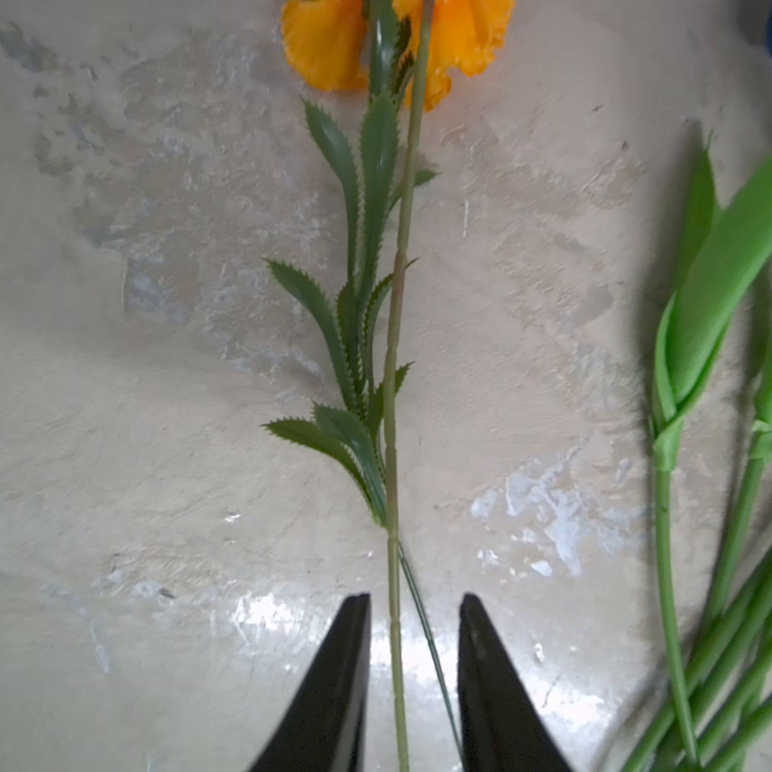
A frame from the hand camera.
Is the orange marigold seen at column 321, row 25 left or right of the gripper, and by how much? 2.5 cm to the left
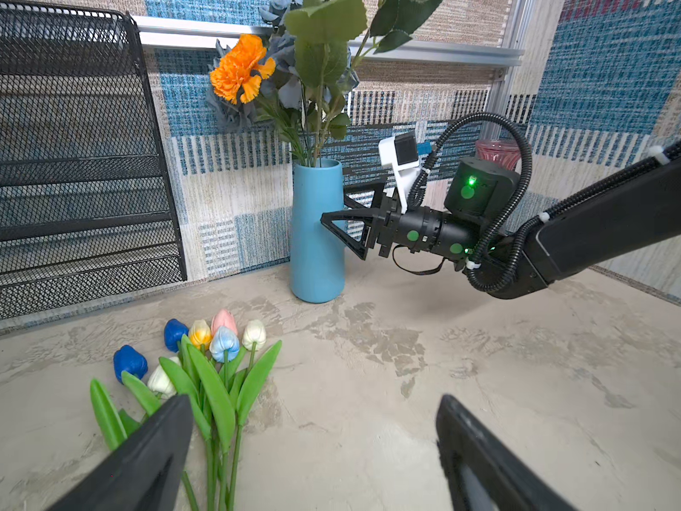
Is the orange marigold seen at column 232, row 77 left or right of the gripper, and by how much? 8.4 cm to the left
